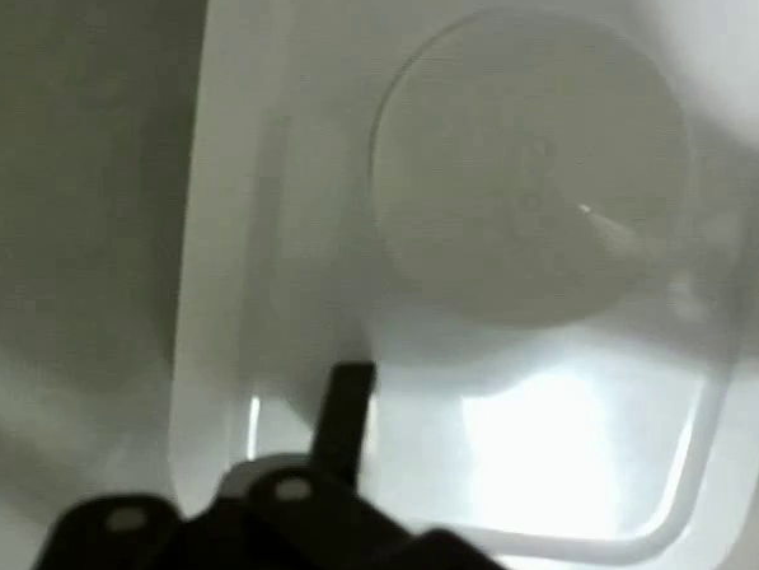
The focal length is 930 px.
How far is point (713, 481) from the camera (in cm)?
19.6
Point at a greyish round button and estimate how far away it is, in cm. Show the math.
Location: (534, 169)
Endpoints: (370, 160), (695, 179)
Span in the image = √((695 - 370)² + (179 - 160)²) = 326 px
True span ≈ 6.3 cm
Depth = focal length × true span / span in the image = 930 × 6.3 / 326 = 18.0 cm
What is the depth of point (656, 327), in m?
0.188
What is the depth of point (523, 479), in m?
0.192
